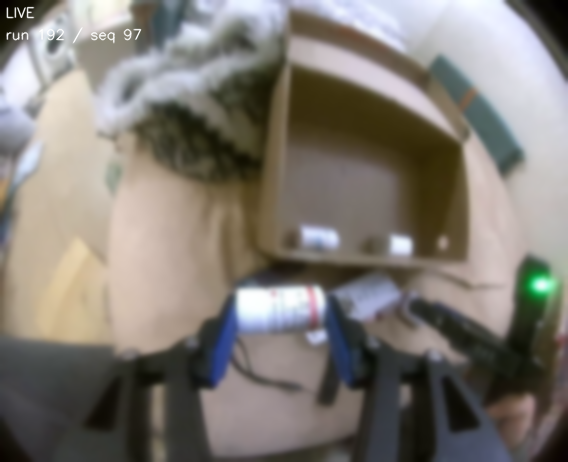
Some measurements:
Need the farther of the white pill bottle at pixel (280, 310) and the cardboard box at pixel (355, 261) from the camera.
The cardboard box.
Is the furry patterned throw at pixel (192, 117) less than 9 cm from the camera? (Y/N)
N.
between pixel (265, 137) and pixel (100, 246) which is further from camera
Pixel (100, 246).
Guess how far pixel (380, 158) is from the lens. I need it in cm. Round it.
Roughly 31 cm.
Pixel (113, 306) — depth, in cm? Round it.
Roughly 19 cm.
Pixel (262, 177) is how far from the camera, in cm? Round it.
Roughly 25 cm.
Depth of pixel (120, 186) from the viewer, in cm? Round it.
Roughly 24 cm.
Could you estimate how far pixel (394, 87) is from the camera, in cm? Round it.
Roughly 22 cm.
